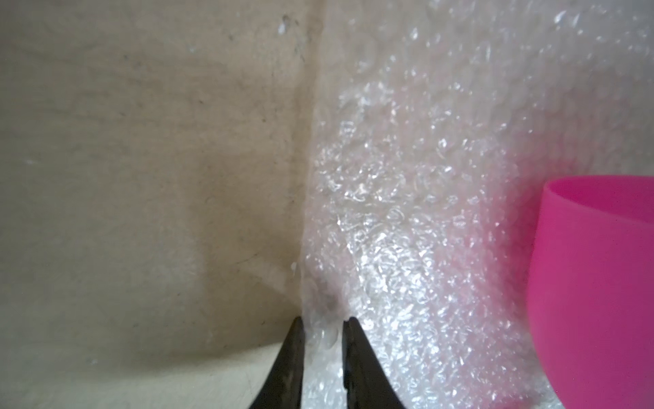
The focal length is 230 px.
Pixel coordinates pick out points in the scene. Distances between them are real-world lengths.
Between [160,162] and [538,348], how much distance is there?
0.161 meters

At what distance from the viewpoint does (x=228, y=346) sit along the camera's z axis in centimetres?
9.2

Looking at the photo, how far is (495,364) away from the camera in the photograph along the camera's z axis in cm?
12.5

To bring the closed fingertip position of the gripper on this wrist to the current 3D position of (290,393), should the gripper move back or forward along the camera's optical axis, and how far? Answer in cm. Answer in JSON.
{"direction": "back", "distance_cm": 3.5}

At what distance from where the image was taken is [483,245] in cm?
10.1

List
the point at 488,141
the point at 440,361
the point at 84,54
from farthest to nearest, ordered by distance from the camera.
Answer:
the point at 440,361, the point at 488,141, the point at 84,54

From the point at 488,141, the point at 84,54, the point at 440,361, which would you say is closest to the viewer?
the point at 84,54

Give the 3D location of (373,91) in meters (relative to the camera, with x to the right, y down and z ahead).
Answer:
(0.016, -0.035, 0.077)

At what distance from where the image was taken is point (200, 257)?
81 millimetres

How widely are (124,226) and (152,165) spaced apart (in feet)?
0.069

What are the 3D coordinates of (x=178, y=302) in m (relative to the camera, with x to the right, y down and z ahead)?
(-0.053, 0.034, 0.083)

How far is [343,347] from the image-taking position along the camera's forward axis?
3.74 inches

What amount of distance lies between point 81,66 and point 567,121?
167 millimetres

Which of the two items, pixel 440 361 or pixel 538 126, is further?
pixel 440 361

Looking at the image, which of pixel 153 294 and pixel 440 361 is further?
pixel 440 361

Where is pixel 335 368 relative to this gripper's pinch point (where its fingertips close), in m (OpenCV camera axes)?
(0.004, 0.021, 0.009)

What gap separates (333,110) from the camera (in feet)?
0.252

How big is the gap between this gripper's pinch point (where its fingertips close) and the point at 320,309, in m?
0.009

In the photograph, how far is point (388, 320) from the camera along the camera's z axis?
0.104m

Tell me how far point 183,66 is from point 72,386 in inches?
4.35

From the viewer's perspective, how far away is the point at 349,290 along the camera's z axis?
0.313 feet

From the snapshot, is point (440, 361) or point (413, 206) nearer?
point (413, 206)

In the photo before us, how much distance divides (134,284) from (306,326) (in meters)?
0.064

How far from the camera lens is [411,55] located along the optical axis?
7.6 centimetres

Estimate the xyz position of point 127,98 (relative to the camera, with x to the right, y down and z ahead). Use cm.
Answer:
(-5.6, -2.8, 6.5)

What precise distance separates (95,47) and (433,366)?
173 mm

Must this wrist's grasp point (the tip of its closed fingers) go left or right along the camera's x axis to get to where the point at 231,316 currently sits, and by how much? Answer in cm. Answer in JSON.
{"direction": "left", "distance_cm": 3.7}
